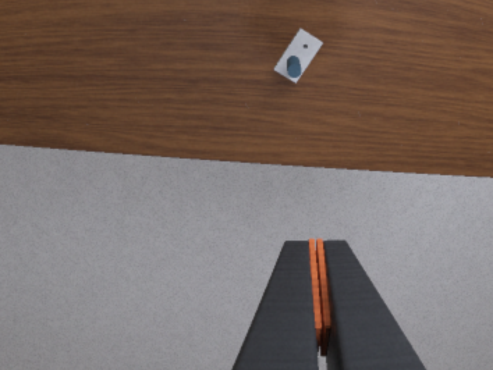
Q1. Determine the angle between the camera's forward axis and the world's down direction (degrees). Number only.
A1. 32

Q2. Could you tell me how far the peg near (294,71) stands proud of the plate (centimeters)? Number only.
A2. 4

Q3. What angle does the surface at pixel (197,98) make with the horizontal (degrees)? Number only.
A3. 0

